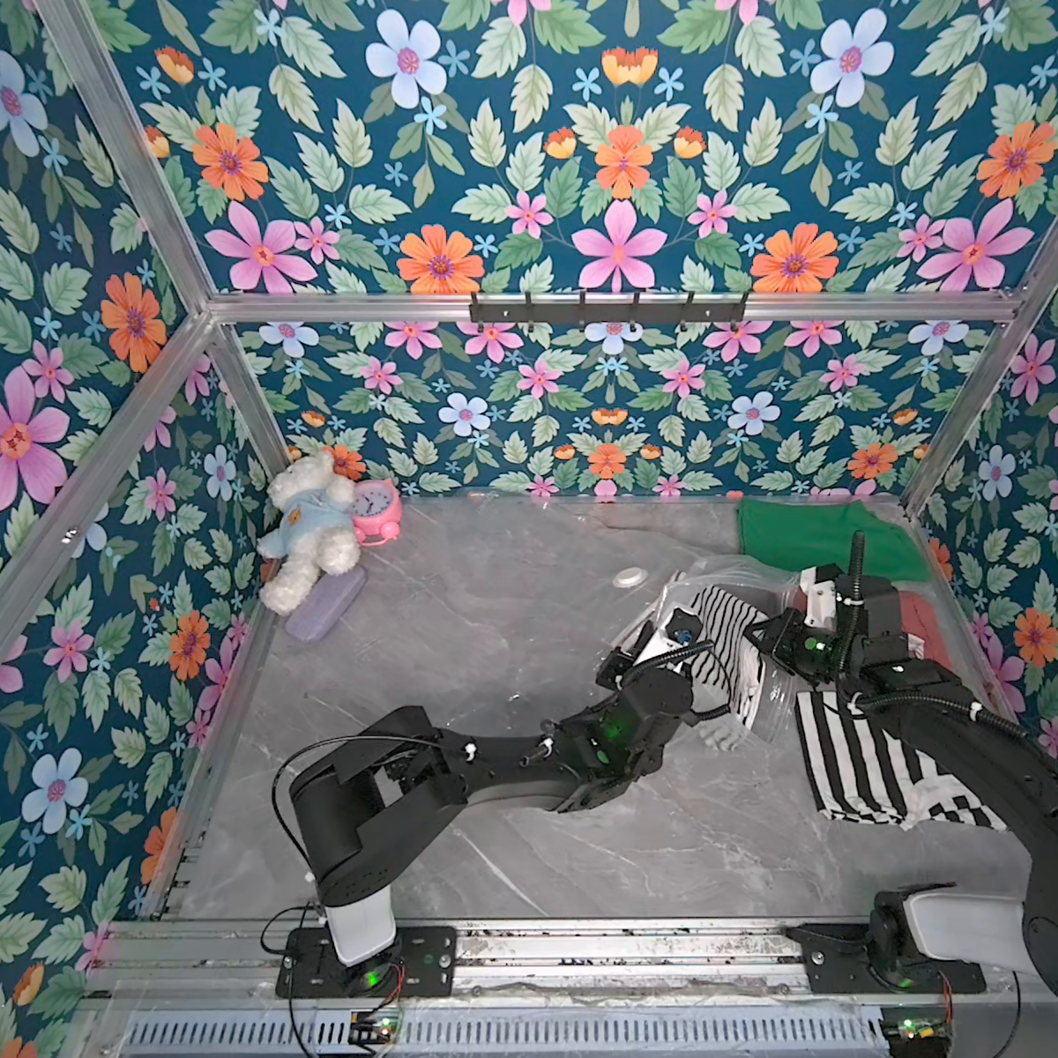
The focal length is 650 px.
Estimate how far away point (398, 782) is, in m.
0.520
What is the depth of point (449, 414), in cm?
111.0
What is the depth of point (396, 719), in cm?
50.0
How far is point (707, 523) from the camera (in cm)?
119.2
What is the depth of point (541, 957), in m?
0.767
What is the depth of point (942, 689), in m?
0.608
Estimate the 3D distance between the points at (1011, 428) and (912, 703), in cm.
65.2
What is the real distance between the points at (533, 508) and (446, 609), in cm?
26.3
